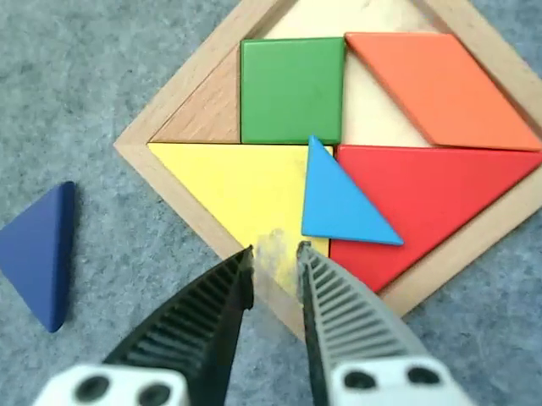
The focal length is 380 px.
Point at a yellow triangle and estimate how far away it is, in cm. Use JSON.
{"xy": [229, 181], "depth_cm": 14.0}
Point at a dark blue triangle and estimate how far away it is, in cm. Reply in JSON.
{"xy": [38, 255], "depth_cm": 15.7}
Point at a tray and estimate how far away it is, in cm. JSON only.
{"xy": [182, 89], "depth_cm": 13.8}
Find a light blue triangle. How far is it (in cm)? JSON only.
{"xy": [334, 199], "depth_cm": 13.2}
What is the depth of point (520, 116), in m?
0.13
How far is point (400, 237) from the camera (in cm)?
13.4
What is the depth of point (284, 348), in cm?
15.7
